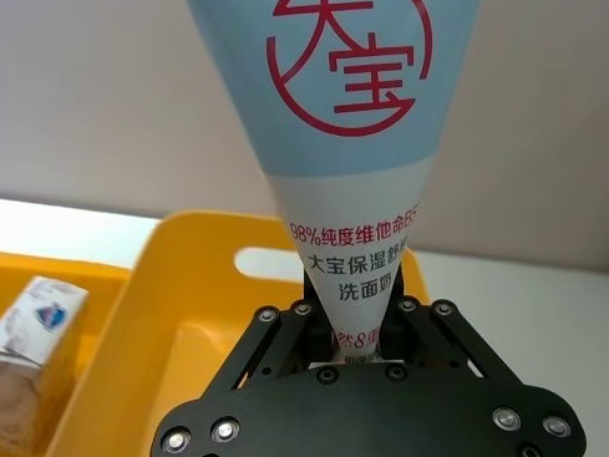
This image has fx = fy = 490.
The estimated depth of the tube near (339,97) from the camera is four inches.
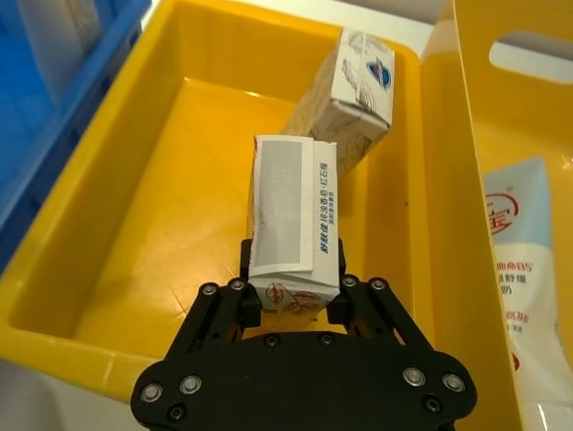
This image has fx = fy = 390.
The estimated depth of the shallow yellow tray near (138,218) from the camera is ten inches.
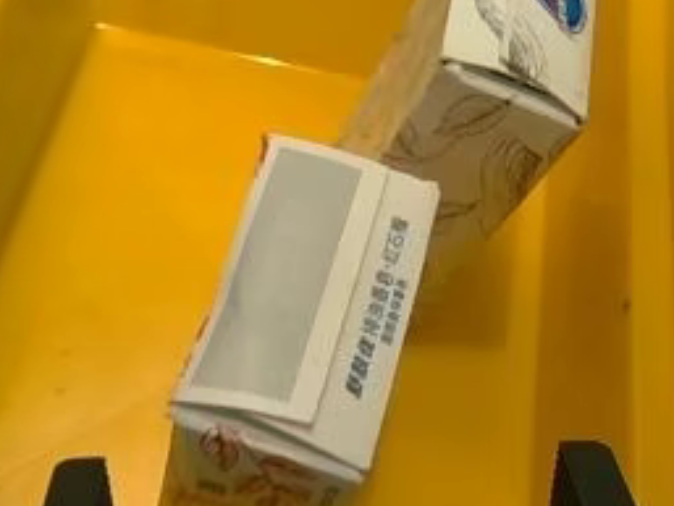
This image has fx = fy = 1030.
The estimated depth of the spot at (108,300) from the camera is eleven inches.
